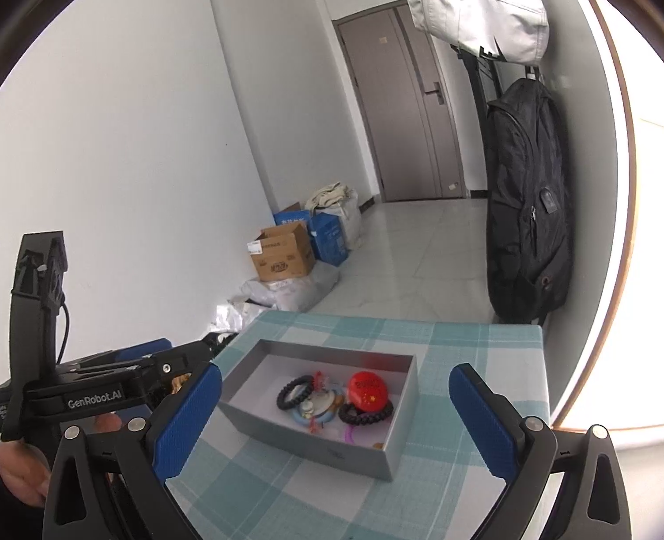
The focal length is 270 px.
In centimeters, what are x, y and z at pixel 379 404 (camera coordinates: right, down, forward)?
(4.4, 12.4, 22.8)

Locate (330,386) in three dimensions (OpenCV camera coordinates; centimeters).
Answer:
(-0.2, 12.4, 27.4)

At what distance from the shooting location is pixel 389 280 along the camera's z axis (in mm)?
1303

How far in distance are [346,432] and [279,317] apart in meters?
0.26

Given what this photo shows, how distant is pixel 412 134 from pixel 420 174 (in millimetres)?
389

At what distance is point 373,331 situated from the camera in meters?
0.36

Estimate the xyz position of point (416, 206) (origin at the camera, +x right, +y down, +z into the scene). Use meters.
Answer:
(0.741, -0.567, 2.296)

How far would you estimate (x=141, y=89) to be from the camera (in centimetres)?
74.9

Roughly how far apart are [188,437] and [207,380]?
2.4 centimetres

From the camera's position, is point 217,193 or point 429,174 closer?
point 217,193

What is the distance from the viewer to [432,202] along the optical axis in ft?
7.54

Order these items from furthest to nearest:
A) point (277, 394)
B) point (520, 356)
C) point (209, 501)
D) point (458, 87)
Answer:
point (458, 87), point (277, 394), point (520, 356), point (209, 501)

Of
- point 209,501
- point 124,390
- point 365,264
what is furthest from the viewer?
point 365,264

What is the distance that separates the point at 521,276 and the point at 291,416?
413mm

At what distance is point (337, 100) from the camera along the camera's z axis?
2.05 metres

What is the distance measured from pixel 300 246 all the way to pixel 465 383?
3.903ft

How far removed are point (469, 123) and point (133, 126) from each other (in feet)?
7.56

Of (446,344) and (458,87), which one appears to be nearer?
(446,344)

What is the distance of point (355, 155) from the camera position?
7.655 ft

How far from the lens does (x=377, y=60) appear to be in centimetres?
189.8

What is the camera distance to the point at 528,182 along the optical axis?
1.022 ft

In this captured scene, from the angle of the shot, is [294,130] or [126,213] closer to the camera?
[126,213]

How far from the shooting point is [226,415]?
0.790 feet
